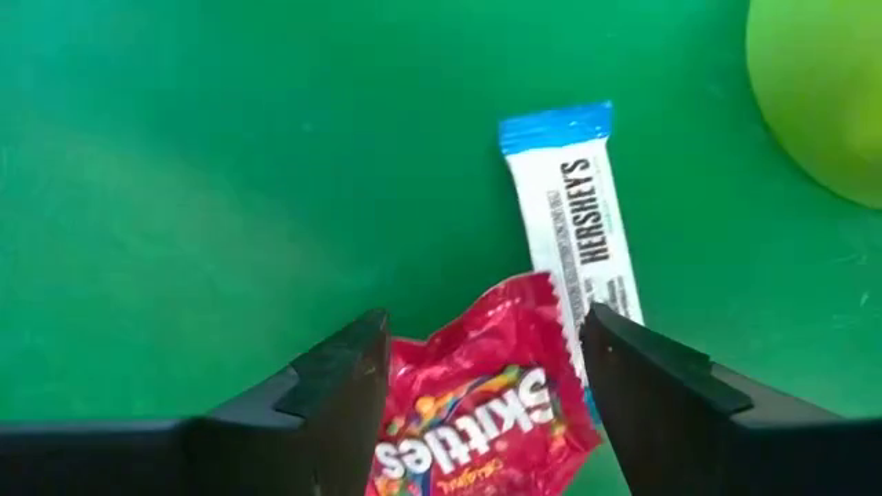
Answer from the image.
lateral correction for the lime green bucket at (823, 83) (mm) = right: 90
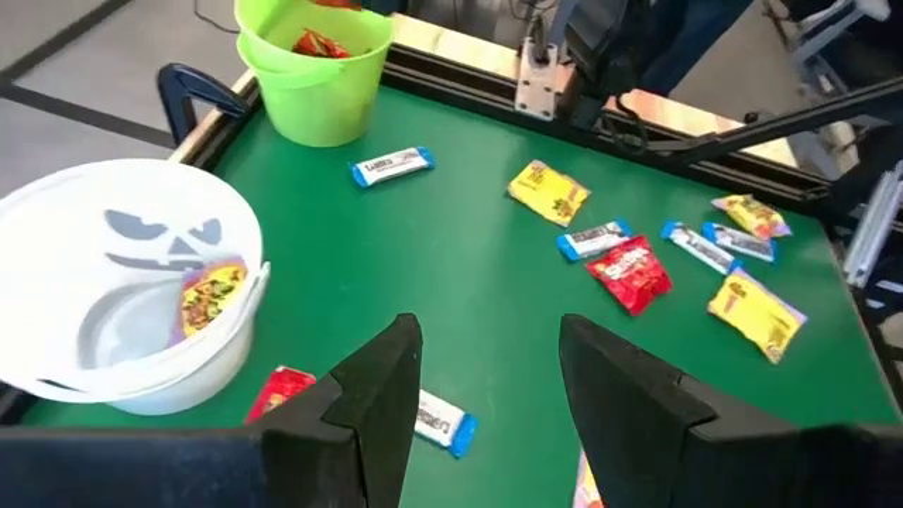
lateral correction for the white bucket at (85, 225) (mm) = left: 252
